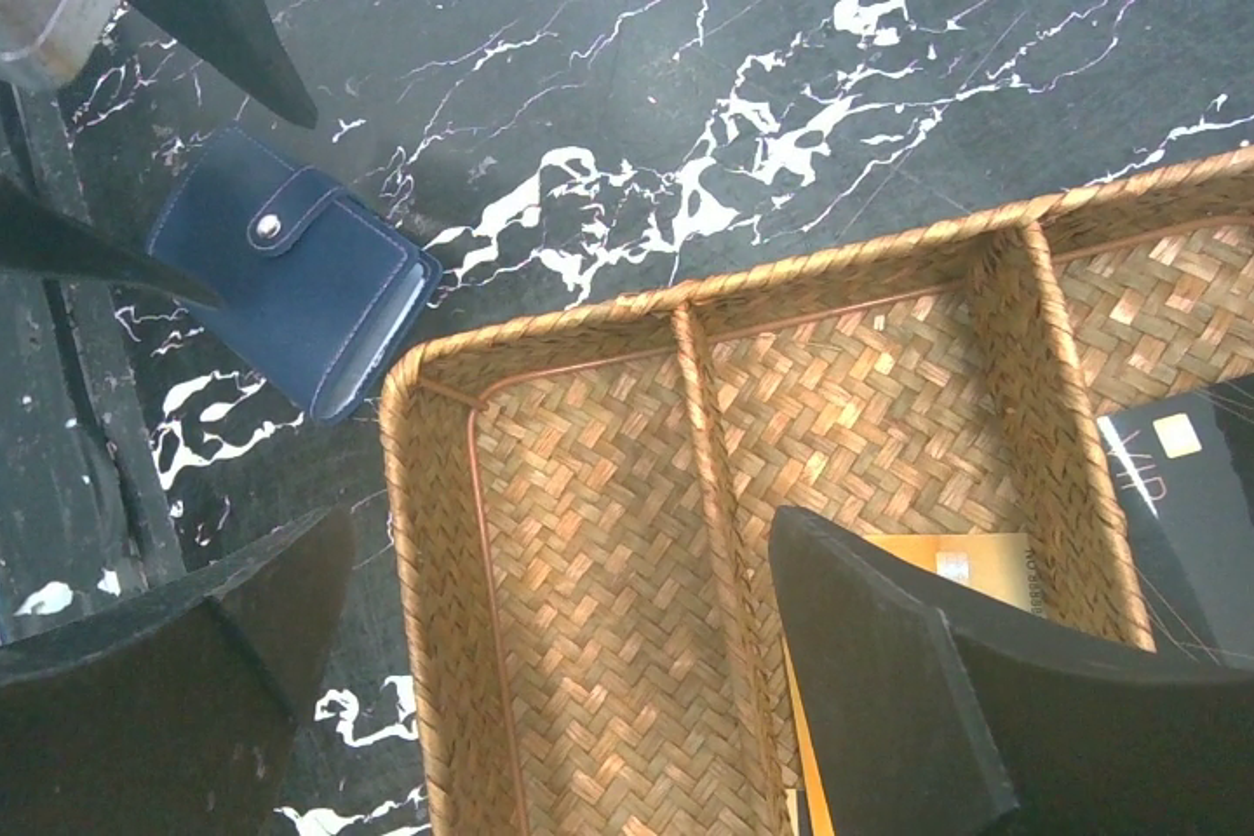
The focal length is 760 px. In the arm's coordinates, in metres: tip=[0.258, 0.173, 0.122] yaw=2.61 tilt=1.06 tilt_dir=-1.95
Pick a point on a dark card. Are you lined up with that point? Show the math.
Dark card: at (1225, 505)
Where the gripper would land if lowered straight down: (628, 529)
Error right in the image: about 0.164 m
Error up in the image: about 0.003 m
Image right, in the arm's axes = (cos(yaw), sin(yaw)) = (cos(2.61), sin(2.61)) = (-0.862, 0.507)
Image up, in the arm's axes = (-sin(yaw), cos(yaw)) = (-0.507, -0.862)
Move = error right * image right + error up * image up = 0.164 * (-0.862, 0.507) + 0.003 * (-0.507, -0.862) = (-0.143, 0.081) m
New position = tip + move = (0.258, 0.173) + (-0.143, 0.081) = (0.115, 0.254) m
Distance to move = sqrt((-0.143)^2 + 0.081^2) = 0.164 m
Lined up (within 0.02 m)? 0.164 >= 0.02, so no
